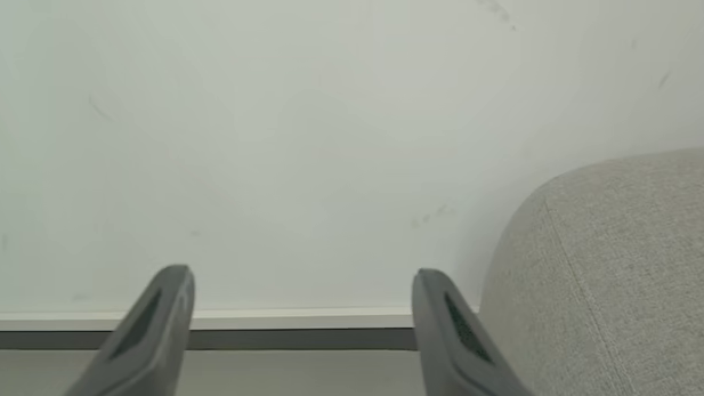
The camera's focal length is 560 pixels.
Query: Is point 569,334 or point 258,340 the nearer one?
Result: point 569,334
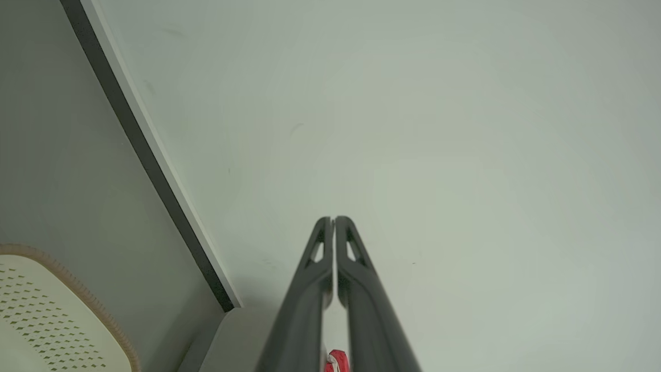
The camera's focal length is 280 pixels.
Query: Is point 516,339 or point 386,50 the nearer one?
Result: point 386,50
